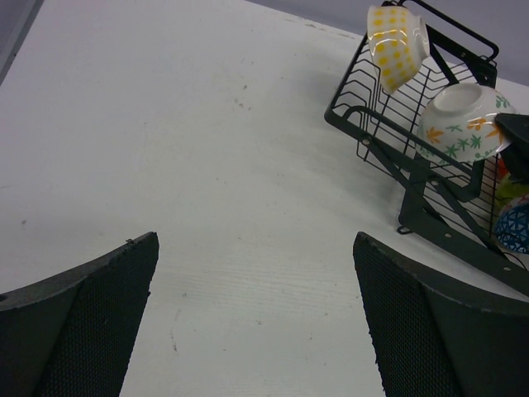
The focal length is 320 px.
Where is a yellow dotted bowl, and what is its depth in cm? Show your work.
Pixel: (397, 35)
Endpoints: (370, 52), (428, 41)
Apparent span = √((428 − 370)² + (52 − 41)²) = 59 px
Physical span ≈ 7.9 cm
Distance = focal length × physical span / apparent span = 320 × 7.9 / 59 = 42.8 cm
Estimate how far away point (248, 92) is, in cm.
50.8
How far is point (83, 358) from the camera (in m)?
0.089
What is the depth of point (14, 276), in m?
0.327
